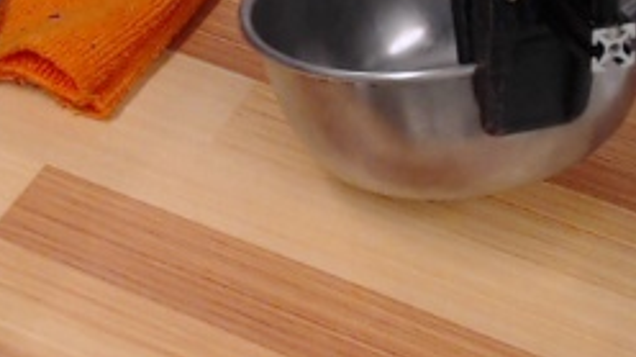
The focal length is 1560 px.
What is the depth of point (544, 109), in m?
0.383
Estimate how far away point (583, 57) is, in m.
0.379
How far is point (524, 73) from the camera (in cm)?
36.8
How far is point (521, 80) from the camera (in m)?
0.369
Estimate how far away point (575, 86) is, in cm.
38.2
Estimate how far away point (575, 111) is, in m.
0.386
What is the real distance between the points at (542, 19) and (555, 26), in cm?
0.4
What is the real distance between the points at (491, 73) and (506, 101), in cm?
2.3
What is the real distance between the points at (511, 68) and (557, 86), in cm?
1.9
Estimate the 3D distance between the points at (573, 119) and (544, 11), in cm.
3.8
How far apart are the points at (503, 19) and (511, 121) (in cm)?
3.0
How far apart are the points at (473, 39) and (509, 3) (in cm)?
3.5
